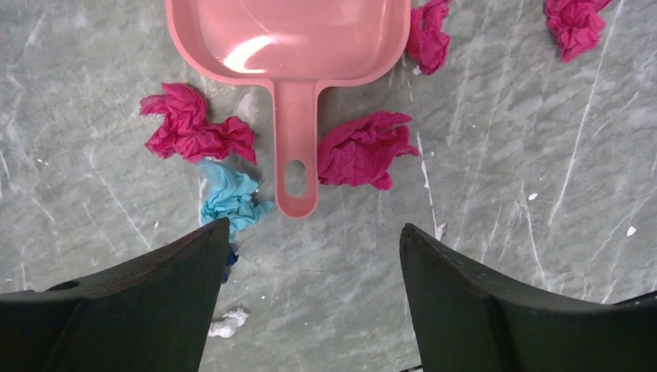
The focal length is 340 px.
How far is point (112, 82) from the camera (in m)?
0.213
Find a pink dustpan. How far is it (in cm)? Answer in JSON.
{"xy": [297, 46], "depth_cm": 21.8}
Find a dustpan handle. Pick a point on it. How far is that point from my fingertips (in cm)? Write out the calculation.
Where the fingertips would meet: at (313, 227), depth ≈ 14.9 cm
Dustpan handle: at (295, 94), depth ≈ 20.0 cm
Ahead = object depth − fingertip depth = 20.0 − 14.9 = 5.1 cm
Right of the fingertips ≈ -1.3 cm
Down from the fingertips ≈ -7.3 cm
Total distance = √(ahead² + right² + down²) = √(5.1² + (-1.3)² + (-7.3)²) = 9.0 cm
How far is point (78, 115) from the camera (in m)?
0.216
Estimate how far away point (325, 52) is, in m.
0.221
